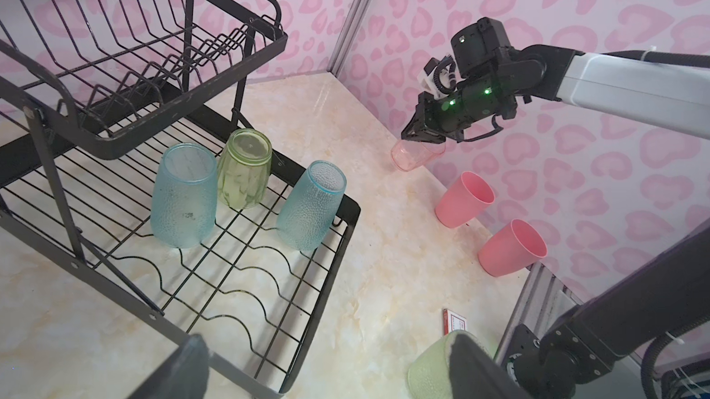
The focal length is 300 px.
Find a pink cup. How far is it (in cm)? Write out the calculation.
Location: (516, 247)
Edges: (487, 272), (537, 231)
Size in the image = √((537 - 487)² + (272 - 231)²) = 65 px
Physical size ≈ 12.2 cm
Distance = focal length · physical size / size in the image = 300 · 12.2 / 65 = 56.3 cm
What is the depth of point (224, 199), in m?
0.458
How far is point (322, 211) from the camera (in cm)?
41.5
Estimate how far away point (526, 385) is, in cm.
44.5
